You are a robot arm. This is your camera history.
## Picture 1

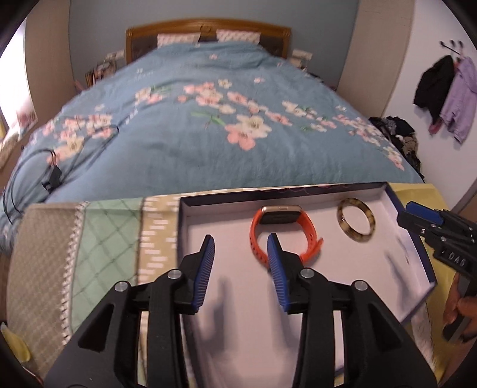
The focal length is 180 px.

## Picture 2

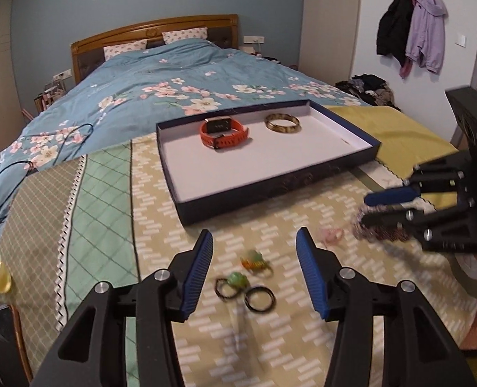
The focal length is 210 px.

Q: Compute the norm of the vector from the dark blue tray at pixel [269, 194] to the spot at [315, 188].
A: Approx. 6.1 centimetres.
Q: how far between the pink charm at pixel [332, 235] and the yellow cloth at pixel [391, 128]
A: Approx. 35.7 centimetres.
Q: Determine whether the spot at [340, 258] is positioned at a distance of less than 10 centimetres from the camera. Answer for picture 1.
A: No.
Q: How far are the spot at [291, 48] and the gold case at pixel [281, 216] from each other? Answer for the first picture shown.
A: Approx. 226.7 centimetres.
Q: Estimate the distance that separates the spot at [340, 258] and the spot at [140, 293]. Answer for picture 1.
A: Approx. 18.4 centimetres.
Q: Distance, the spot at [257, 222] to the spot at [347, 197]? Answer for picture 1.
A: Approx. 13.1 centimetres.
